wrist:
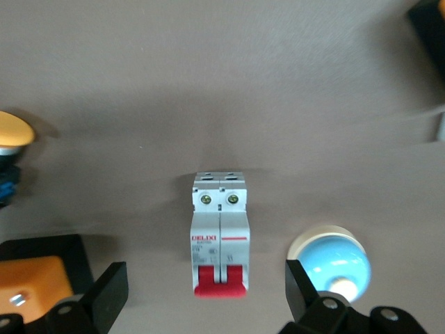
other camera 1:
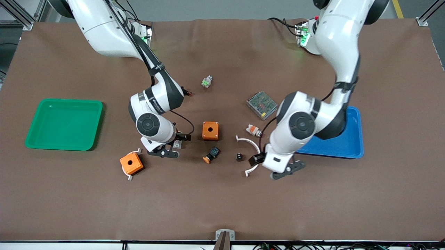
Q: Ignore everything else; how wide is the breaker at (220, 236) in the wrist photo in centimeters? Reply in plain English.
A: Around 3.7 centimetres across.
